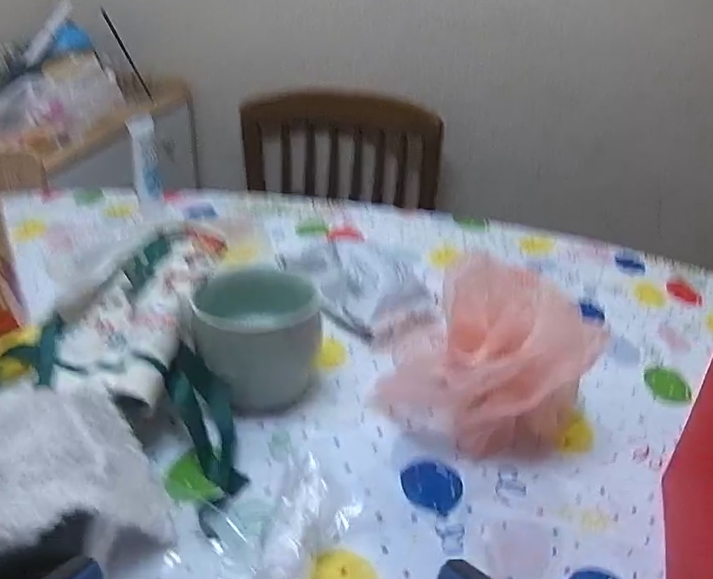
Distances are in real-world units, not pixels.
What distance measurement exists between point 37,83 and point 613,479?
1.041 meters

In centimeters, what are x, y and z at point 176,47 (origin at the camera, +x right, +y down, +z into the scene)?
(-38.2, -56.5, 132.7)

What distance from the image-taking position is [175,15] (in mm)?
1291

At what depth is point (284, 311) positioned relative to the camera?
446mm

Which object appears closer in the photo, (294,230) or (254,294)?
(254,294)

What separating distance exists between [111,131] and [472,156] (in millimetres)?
738

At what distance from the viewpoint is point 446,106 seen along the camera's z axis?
1.310 metres

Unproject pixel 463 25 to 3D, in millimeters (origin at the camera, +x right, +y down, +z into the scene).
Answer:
(231, -553, 1227)

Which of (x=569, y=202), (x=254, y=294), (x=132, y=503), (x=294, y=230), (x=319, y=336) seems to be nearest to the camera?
(x=132, y=503)

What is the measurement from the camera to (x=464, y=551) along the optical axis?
0.315m

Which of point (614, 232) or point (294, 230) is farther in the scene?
point (614, 232)

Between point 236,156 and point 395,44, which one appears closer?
point 395,44

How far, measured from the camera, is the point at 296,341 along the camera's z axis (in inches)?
15.36

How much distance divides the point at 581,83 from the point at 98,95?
3.087ft

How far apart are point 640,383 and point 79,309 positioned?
0.434 meters

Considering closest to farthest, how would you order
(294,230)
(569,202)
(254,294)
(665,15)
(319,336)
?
(319,336)
(254,294)
(294,230)
(665,15)
(569,202)

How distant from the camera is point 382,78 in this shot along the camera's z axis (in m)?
1.304

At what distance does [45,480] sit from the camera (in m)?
0.277

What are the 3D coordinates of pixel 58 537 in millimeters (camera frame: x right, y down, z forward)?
(-136, 110, 250)

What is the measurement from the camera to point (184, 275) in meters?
0.414

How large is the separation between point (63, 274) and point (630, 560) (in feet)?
1.853

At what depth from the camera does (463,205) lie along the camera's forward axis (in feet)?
4.596

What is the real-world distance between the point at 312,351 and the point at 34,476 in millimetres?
194
